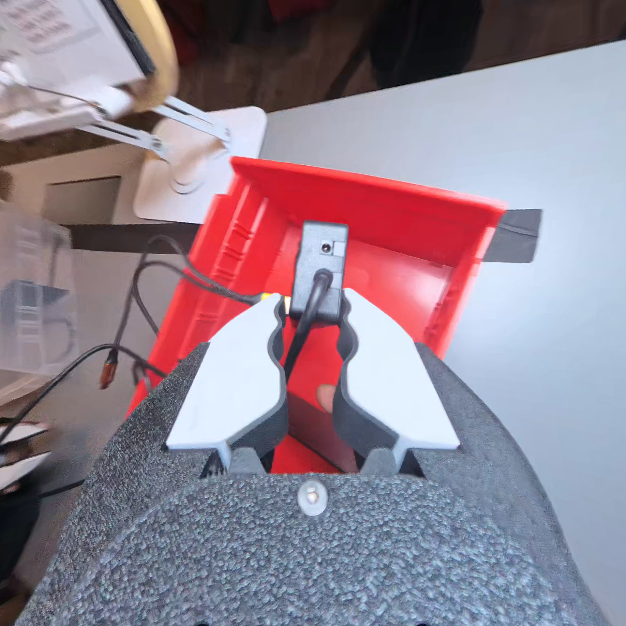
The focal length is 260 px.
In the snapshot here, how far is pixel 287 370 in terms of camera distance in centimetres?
13.1

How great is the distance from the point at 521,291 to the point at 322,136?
0.881 feet

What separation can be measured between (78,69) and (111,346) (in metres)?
0.273

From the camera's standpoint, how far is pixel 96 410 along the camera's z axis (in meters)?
0.412

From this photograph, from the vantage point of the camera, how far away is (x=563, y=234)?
21.3 cm

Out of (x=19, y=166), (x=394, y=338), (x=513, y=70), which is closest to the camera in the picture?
(x=394, y=338)

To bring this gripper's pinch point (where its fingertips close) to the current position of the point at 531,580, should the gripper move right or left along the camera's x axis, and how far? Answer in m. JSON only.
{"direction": "right", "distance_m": 0.034}

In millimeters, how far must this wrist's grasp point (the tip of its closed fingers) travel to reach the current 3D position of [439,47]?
1292

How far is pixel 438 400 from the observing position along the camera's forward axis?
73 millimetres

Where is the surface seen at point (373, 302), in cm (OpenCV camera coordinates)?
(6.1, -1.1, 26.4)

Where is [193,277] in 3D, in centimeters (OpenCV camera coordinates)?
(-10.4, -3.1, 22.9)

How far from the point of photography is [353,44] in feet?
3.704

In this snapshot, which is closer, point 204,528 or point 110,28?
point 204,528

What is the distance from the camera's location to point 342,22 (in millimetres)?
1167

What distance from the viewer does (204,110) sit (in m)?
1.465

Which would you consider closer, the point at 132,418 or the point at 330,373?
the point at 132,418

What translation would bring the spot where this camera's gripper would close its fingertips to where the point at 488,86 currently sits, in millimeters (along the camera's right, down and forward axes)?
(166, -205, 103)

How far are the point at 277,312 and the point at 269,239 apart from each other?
20.0 cm

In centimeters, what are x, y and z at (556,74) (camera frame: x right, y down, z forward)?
(21.0, -20.6, 22.7)

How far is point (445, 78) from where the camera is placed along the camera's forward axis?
26.4 cm

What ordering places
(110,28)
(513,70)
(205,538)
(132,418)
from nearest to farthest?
(205,538) → (132,418) → (110,28) → (513,70)

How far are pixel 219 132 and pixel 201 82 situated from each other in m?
1.689

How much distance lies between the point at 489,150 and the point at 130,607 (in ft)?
1.103

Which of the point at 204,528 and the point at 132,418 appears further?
the point at 132,418

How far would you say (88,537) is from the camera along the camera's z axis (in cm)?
4.7

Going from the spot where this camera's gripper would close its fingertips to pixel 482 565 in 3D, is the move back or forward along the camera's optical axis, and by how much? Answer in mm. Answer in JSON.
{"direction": "back", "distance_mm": 103}

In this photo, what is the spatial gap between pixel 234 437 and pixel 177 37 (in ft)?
7.230
